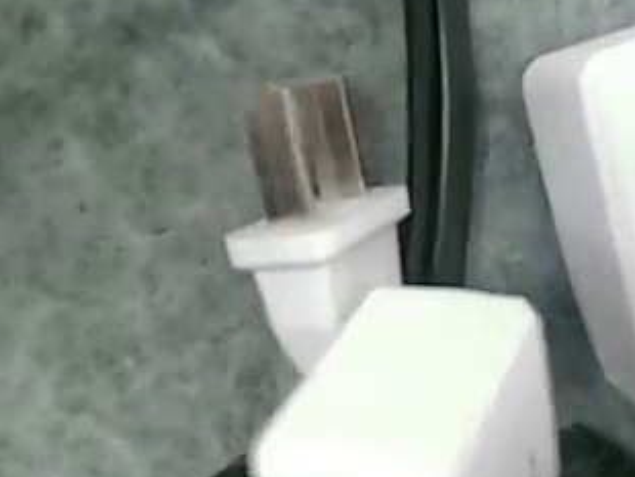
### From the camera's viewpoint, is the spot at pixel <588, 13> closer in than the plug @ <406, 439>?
no

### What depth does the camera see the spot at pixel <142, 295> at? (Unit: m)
around 0.118 metres

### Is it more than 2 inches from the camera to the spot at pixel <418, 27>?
yes

